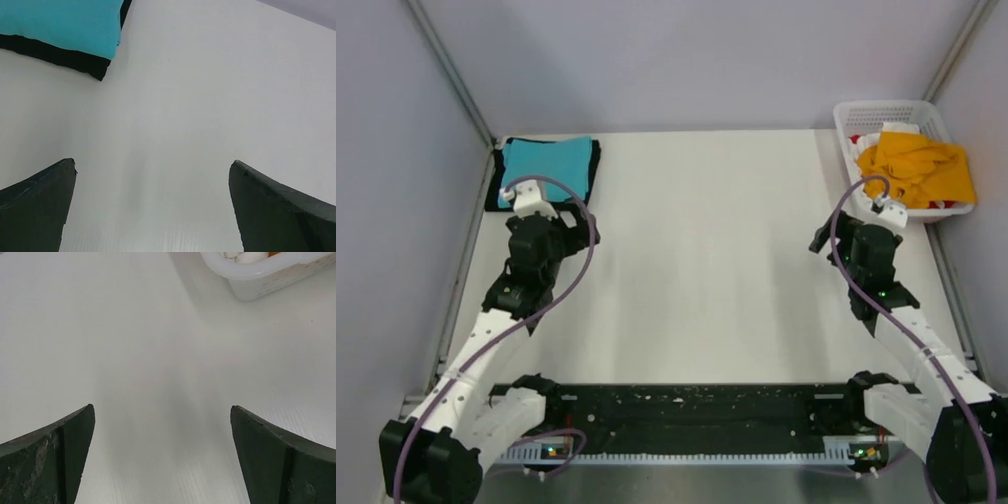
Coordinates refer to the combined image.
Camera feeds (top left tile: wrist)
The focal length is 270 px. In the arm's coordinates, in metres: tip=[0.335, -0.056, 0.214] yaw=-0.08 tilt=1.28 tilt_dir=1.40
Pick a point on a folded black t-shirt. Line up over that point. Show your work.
Folded black t-shirt: pixel (69, 54)
Spot straight below the gripper: (102, 207)
Error right in the picture ≈ -0.061 m
Error up in the picture ≈ 0.189 m
Picture right, in the arm's axes = (cos(yaw), sin(yaw)) = (cos(-0.08), sin(-0.08)) = (0.997, -0.080)
Picture up, in the arm's axes = (-sin(yaw), cos(yaw)) = (0.080, 0.997)
Move = error right × picture right + error up × picture up = -0.061 × (0.997, -0.080) + 0.189 × (0.080, 0.997) = (-0.046, 0.193) m
Goal = tip + move = (0.335, -0.056) + (-0.046, 0.193) = (0.289, 0.137) m
Length of the move = √((-0.046)² + 0.193²) = 0.198 m
Already lined up (within 0.02 m)? 0.198 ≥ 0.02, so no
